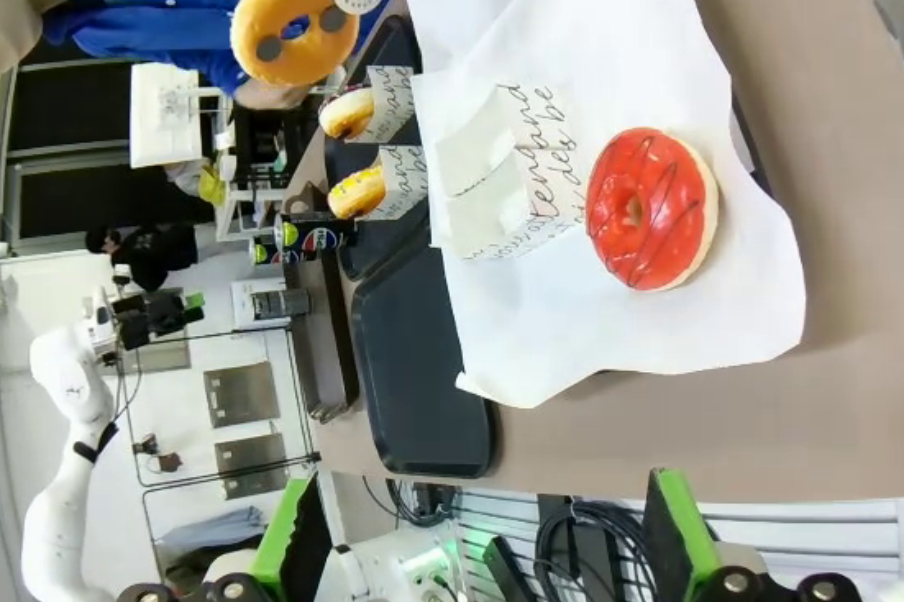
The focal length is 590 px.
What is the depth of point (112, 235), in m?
3.804
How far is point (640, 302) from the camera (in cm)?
36.5
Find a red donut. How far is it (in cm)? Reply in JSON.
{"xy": [650, 207], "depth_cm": 31.7}
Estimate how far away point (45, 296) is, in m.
3.629
